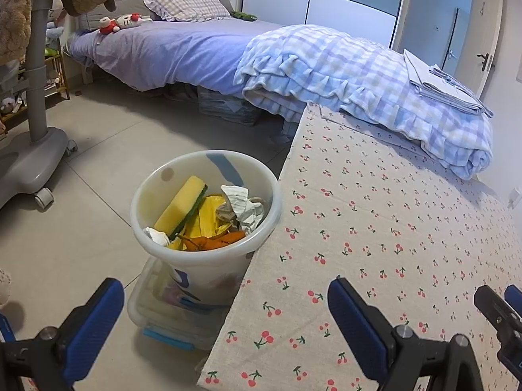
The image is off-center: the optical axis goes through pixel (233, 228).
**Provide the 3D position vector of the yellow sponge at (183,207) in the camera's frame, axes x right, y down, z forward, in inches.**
[-2.1, -0.2, 11.9]

